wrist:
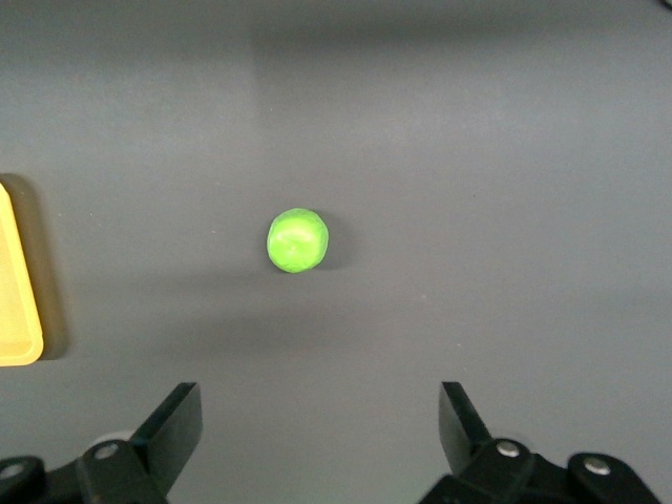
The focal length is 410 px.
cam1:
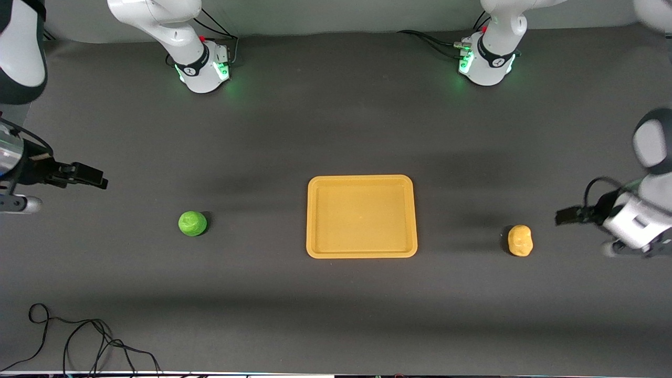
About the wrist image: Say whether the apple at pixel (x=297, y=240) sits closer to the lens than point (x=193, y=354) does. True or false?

True.

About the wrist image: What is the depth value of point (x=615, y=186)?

50.4 centimetres.

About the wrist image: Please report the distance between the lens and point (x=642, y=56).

47.1 centimetres.

